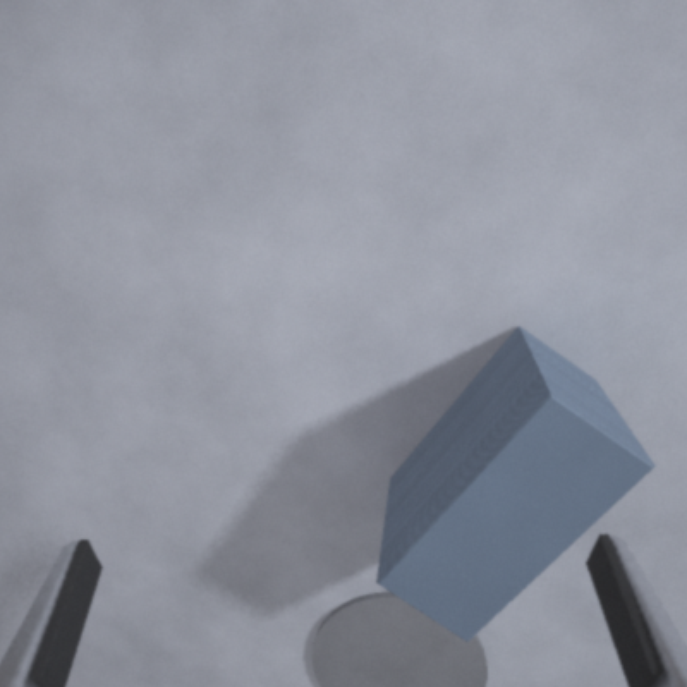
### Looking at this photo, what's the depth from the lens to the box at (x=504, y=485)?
0.180 m

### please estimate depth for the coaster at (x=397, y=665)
0.289 m

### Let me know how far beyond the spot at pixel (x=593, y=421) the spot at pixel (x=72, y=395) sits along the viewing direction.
0.101 m

